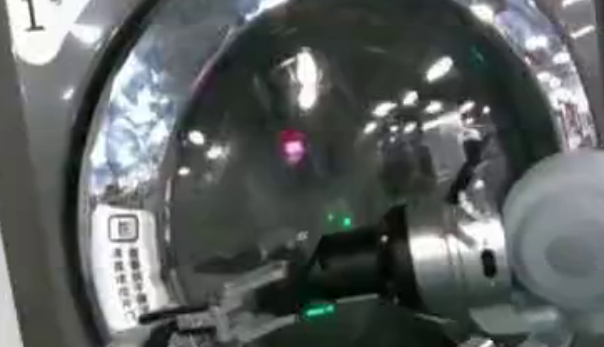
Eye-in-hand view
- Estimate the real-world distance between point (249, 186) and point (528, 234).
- 26.7 centimetres.
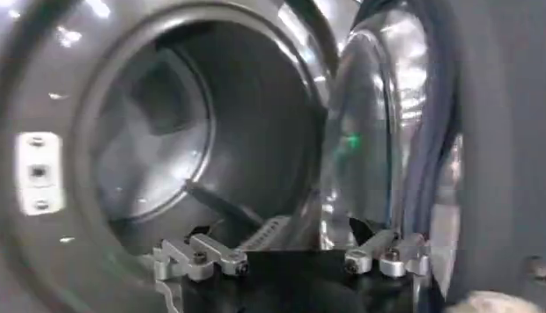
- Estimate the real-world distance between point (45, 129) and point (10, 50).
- 7.5 centimetres.
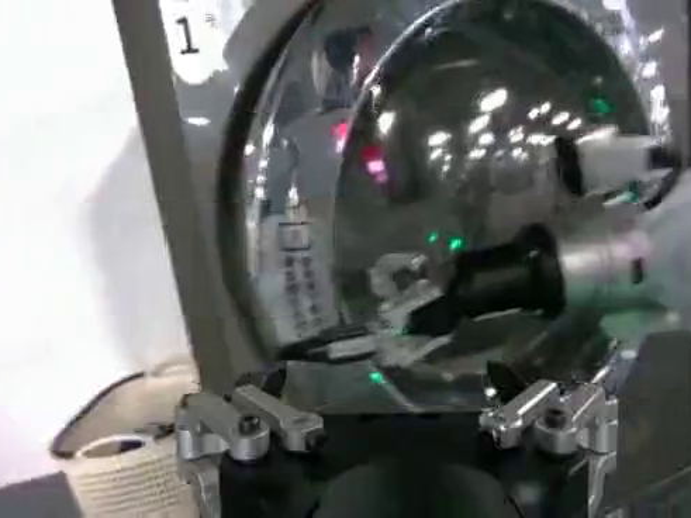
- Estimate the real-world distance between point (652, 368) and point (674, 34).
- 45.4 centimetres.
